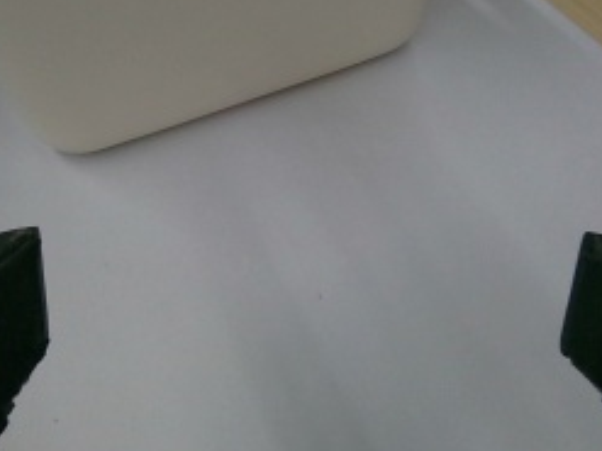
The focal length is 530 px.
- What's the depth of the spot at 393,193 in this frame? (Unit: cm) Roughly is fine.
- Looks like 28cm.
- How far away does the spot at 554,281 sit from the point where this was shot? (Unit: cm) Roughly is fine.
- I'd estimate 26cm.
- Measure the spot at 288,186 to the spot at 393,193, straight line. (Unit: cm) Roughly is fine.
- About 5cm, straight-line.
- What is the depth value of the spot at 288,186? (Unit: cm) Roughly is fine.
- 28cm.
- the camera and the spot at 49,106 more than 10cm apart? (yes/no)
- Yes
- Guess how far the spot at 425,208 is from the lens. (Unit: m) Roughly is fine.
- Somewhere near 0.28m.
